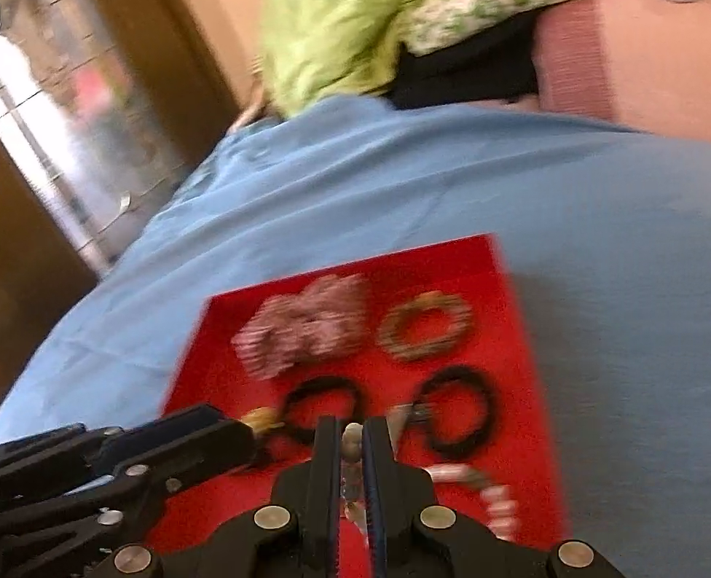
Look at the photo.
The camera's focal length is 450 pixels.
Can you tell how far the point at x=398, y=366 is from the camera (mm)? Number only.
282
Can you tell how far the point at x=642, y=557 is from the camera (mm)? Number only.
141
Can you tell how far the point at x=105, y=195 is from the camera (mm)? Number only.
929
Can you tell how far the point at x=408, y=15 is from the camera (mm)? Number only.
580
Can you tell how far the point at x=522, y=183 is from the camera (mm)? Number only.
407
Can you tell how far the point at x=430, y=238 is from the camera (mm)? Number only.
386
